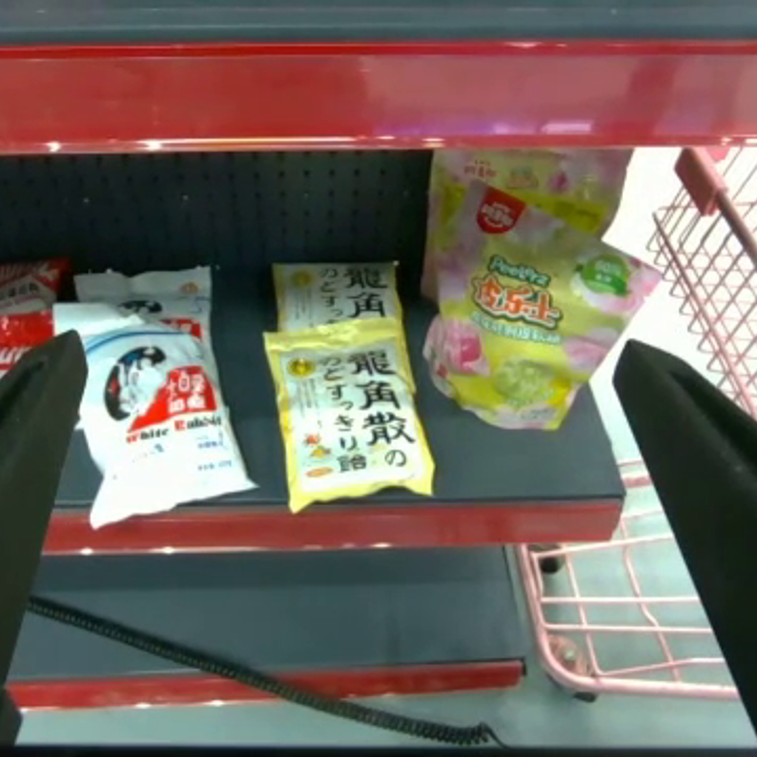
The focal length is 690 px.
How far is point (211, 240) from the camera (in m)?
0.72
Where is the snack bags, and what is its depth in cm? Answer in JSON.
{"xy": [348, 411], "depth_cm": 61.7}
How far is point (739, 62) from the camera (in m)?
0.26
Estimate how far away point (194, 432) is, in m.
0.58
